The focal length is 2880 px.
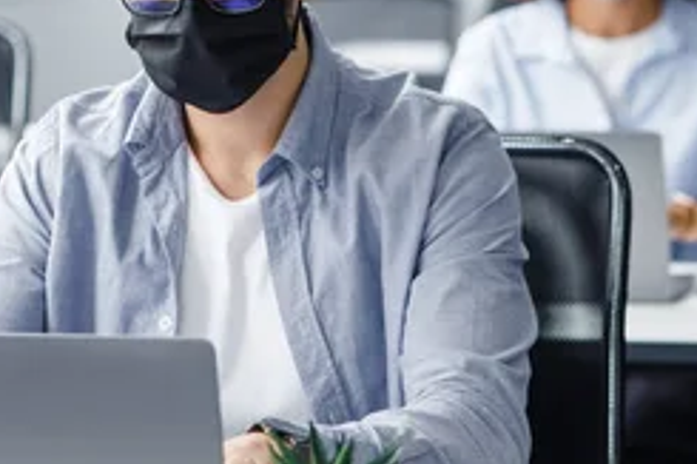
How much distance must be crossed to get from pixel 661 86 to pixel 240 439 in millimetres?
1970

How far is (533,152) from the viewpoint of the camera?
2.63 m

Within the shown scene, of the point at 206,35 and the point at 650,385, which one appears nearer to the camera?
the point at 206,35

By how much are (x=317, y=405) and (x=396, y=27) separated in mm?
3346

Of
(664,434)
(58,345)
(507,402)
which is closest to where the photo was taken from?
(58,345)

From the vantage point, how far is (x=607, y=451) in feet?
8.21

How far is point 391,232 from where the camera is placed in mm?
2382

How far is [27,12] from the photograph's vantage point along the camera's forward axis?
5908 mm

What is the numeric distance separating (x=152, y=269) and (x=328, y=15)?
332 cm

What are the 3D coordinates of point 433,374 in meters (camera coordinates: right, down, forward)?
(0.07, 0.11, 2.27)

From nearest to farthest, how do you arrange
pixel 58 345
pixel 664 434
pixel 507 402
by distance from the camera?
pixel 58 345 → pixel 507 402 → pixel 664 434

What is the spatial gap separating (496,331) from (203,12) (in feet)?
1.14

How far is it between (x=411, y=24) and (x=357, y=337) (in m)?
3.31

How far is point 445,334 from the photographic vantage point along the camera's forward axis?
2.31 meters

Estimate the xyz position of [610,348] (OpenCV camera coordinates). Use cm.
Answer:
(23, 10, 251)

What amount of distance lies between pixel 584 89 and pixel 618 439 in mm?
1515

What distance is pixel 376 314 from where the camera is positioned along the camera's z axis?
2.40 metres

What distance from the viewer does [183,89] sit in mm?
2330

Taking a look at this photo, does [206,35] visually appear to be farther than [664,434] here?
No

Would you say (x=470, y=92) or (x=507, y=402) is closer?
(x=507, y=402)

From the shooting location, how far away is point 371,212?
2.40 meters

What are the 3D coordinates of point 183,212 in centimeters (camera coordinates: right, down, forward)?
(-14, -2, 243)

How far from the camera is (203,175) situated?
245cm
